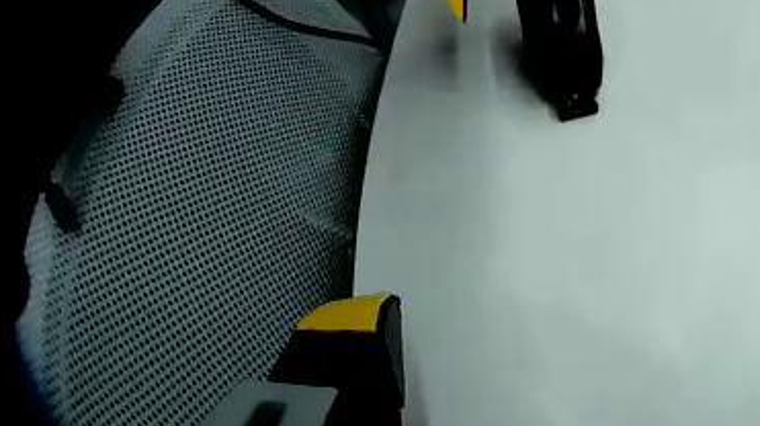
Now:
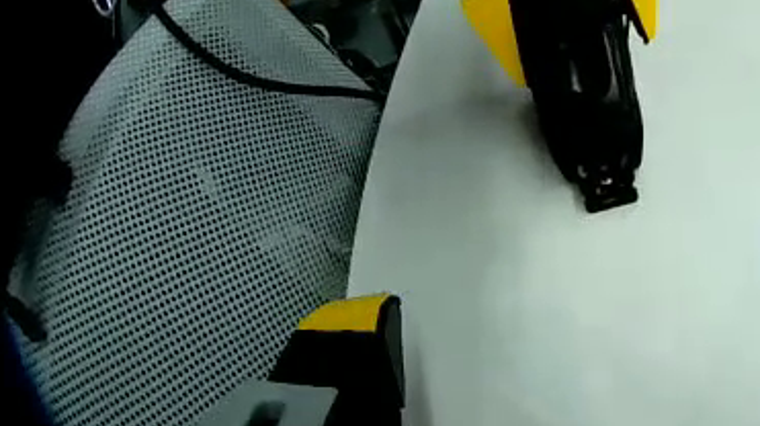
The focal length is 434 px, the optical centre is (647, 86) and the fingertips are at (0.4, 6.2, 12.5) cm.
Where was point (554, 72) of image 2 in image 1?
[541, 14]
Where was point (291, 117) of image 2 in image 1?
[310, 59]
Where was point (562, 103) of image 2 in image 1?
[544, 34]
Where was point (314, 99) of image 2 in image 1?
[331, 42]
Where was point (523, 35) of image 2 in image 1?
out of view
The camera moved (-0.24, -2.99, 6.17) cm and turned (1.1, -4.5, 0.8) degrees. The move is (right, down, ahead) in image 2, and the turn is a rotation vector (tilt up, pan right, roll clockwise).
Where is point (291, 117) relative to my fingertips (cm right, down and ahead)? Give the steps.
Same point in image 1: (310, 59)
Lens distortion: too large to triangulate
Depth by eye: about 19.6 cm
Right of the camera: about -21.3 cm
Down from the camera: about 1.9 cm
Offset = (right, down, depth) - fingertips = (-21.3, 1.9, 19.6) - (0.4, 6.2, 12.5) = (-21.7, -4.3, 7.1) cm
Would closing now pinch that exact spot? no
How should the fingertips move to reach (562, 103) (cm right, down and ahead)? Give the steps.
Same point in image 1: (544, 34)
Lens distortion: small
Corrected for the turn = (544, 34) rotated by (-1.1, 4.5, -0.8) degrees = (579, 44)
Shift in y = 44 - 103 = -59 px
Pixels from centre = 44 - 86 = -42 px
Depth = (focal length * move down - pixels from centre * move ahead) / shift = (434 * (-2.99) - (-42) * 6.17) / (-59) = (-1297.66 - (-259.14)) / (-59) = -1038.52 / (-59) = 17.6 cm
Right of the camera = (x - centre x) * depth / focal length = (562 - 647) * 17.6 / 434 = -3.4 cm
Down from the camera = (y - centre y) * depth / focal length = (103 - 86) * 17.6 / 434 = 0.7 cm
Offset = (right, down, depth) - fingertips = (-3.4, 0.7, 17.6) - (0.4, 6.2, 12.5) = (-3.8, -5.5, 5.1) cm
Would closing now pinch that exact spot? no
